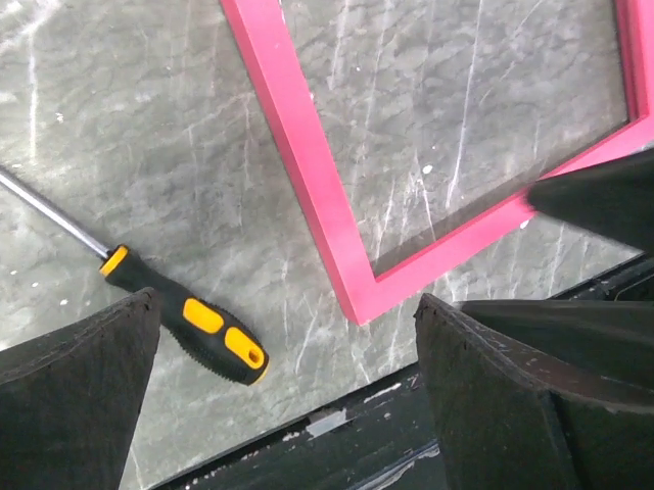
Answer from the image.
Checking the spot at <445, 228> against the spot at <174, 413>, the farther from the camera turns out to be the spot at <445, 228>.
How much farther the spot at <491, 55> is than the spot at <250, 406> from the camera: 5 cm.
The estimated depth of the spot at <162, 169> from the camera is 23 cm.
Measured point to point, the spot at <527, 274> and the spot at <491, 55> are 17 cm apart.
